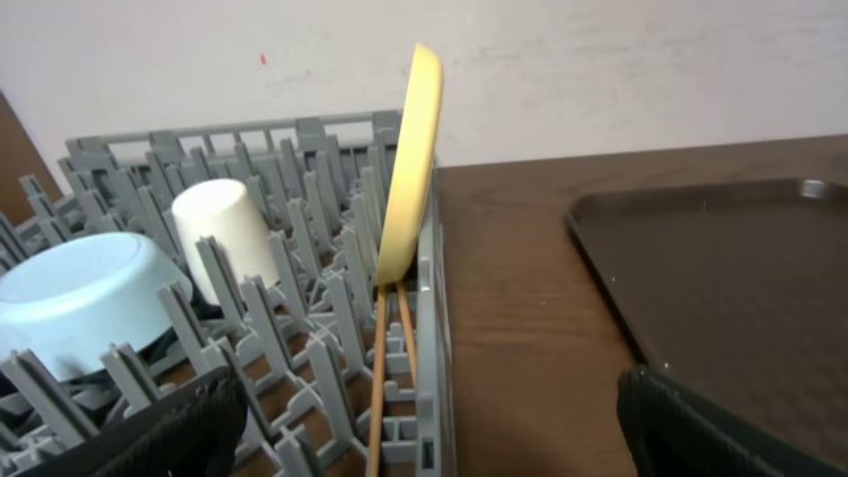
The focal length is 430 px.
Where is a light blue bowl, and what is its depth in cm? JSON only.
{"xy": [81, 304], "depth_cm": 25.5}
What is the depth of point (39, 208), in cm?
41.5
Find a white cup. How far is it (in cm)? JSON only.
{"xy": [213, 210], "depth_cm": 32.0}
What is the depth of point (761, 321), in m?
0.315
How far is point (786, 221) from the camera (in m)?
0.421
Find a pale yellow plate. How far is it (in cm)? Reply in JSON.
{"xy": [416, 141], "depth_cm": 24.9}
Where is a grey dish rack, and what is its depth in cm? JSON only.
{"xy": [316, 180], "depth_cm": 40.1}
